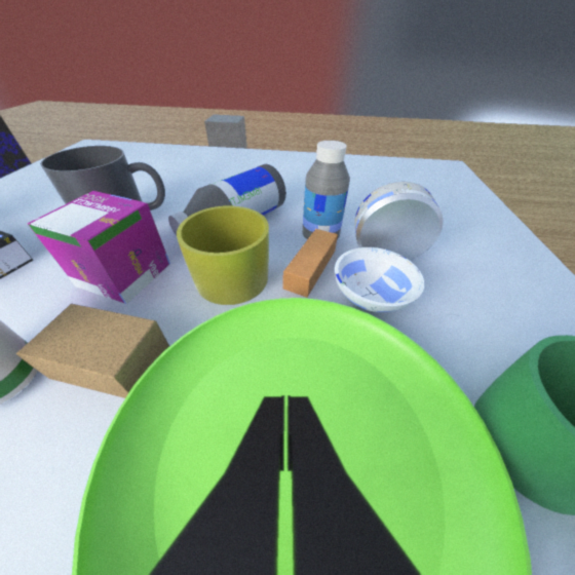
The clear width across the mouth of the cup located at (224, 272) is 7.4 centimetres.
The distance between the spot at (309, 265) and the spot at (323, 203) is 8.1 centimetres.
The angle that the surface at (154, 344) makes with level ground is 90°.
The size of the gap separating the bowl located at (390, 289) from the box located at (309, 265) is 1.7 centimetres.
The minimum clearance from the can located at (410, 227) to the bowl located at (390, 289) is 1.4 centimetres.
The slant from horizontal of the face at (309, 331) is 22°.
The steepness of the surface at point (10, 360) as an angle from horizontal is 90°.
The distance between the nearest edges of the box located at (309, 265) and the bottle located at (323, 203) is 0.6 centimetres.
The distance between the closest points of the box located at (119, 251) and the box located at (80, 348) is 3.4 centimetres.
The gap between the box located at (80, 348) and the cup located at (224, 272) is 5.4 centimetres.
